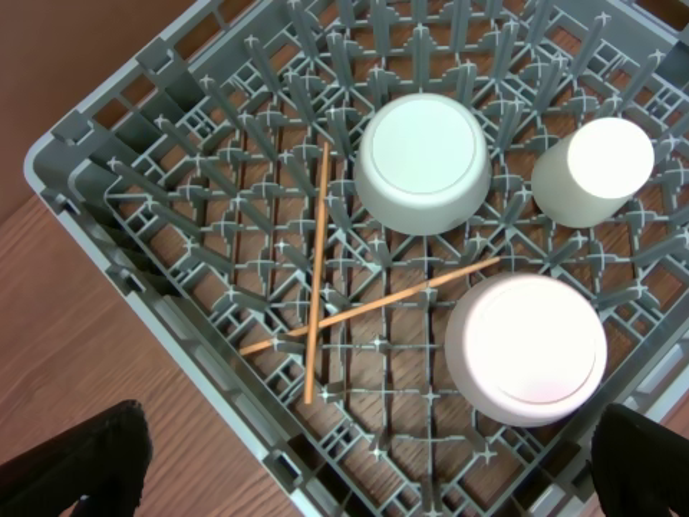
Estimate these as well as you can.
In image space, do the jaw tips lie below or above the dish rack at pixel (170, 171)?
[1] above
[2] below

[2]

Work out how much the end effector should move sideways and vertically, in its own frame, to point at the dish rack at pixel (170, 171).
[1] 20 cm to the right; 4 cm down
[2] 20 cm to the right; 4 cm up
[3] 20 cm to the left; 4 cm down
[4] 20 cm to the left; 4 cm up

[3]

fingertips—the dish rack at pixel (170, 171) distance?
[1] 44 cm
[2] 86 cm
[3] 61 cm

[1]

